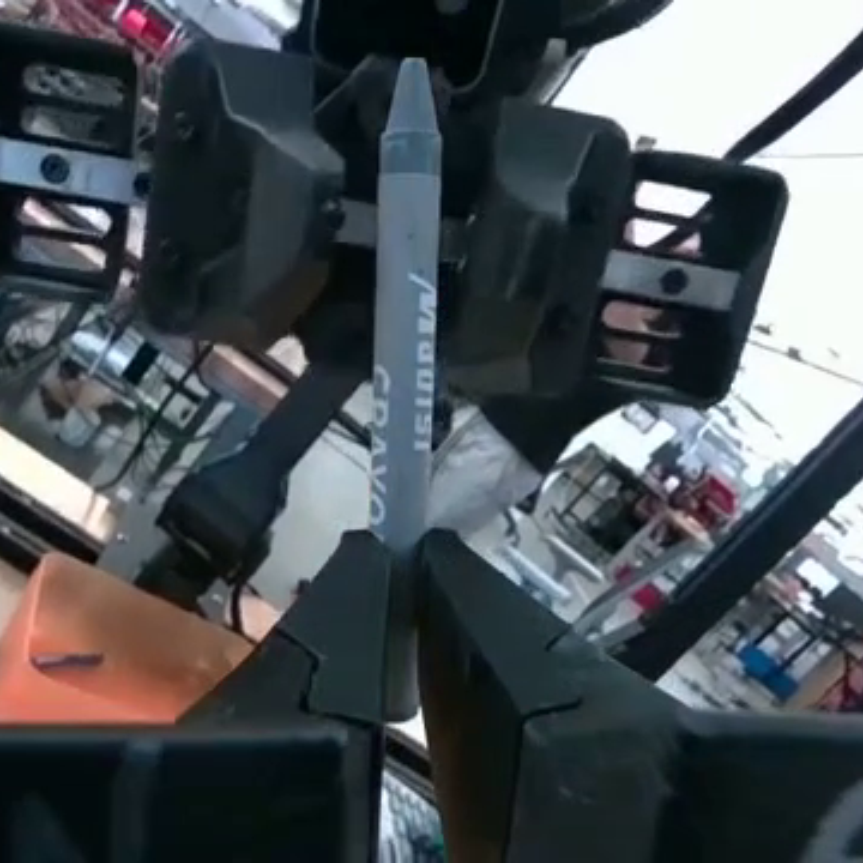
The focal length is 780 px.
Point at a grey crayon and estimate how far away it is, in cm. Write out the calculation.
Pixel: (399, 339)
Endpoints: (393, 720), (413, 61)
Size in pixels = sqrt((413 - 393)^2 + (720 - 61)^2) = 659 px
Actual size: about 8.3 cm
Depth = focal length * actual size / size in pixels = 780 * 8.3 / 659 = 9.8 cm
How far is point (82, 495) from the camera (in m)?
0.76
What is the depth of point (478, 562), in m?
0.09
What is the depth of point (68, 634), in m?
0.55
